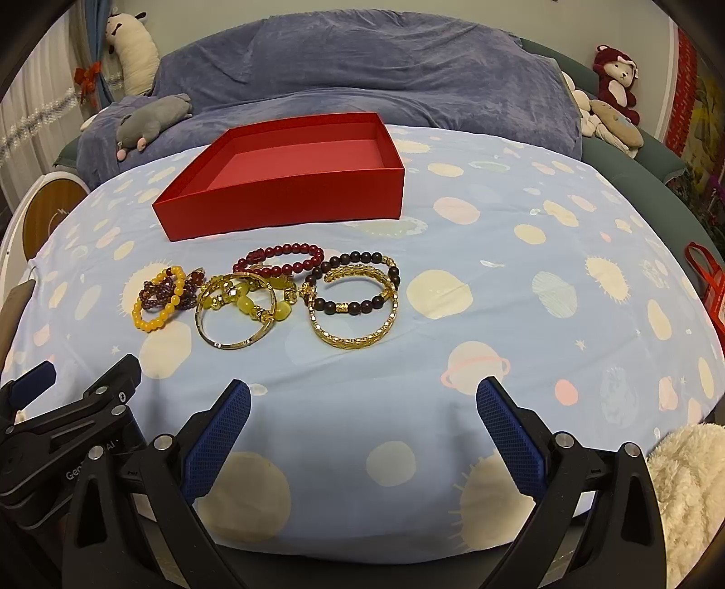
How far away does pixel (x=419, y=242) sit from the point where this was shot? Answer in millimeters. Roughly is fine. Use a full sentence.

In this image, the depth of pixel (x=419, y=242) is roughly 227 mm.

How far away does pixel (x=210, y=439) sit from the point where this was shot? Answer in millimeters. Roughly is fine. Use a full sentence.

In this image, the depth of pixel (x=210, y=439) is roughly 74 mm.

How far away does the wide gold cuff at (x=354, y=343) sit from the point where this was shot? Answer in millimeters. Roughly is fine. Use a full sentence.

In this image, the depth of the wide gold cuff at (x=354, y=343) is roughly 164 mm.

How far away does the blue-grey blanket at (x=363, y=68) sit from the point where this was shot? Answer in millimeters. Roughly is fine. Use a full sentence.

In this image, the depth of the blue-grey blanket at (x=363, y=68) is roughly 919 mm.

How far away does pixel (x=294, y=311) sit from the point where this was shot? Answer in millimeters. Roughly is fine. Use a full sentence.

In this image, the depth of pixel (x=294, y=311) is roughly 184 mm.

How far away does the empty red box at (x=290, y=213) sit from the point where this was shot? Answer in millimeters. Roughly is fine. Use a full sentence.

In this image, the depth of the empty red box at (x=290, y=213) is roughly 234 mm.

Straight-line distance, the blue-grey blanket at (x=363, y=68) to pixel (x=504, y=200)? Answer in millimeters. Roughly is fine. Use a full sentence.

The 3D distance between the blue-grey blanket at (x=363, y=68) and pixel (x=504, y=200) comes to 1138 mm.

